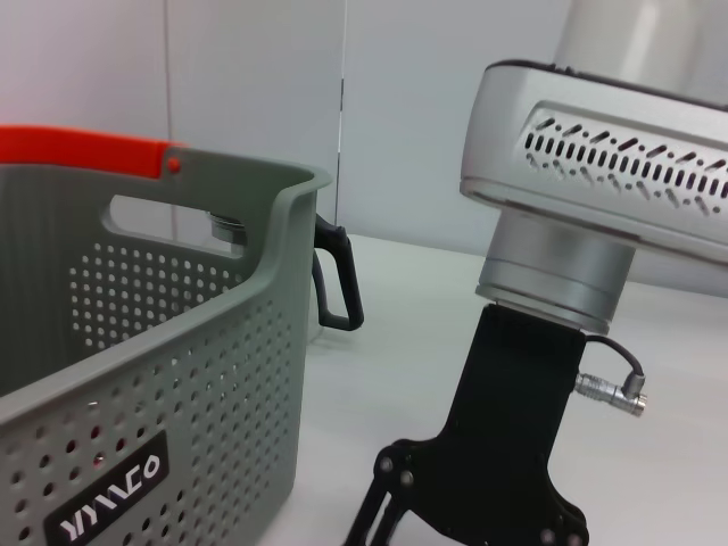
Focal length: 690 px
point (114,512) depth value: 24.8 cm
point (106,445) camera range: 23.9 cm
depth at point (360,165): 92.4 cm
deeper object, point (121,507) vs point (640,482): point (640,482)
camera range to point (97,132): 44.0 cm
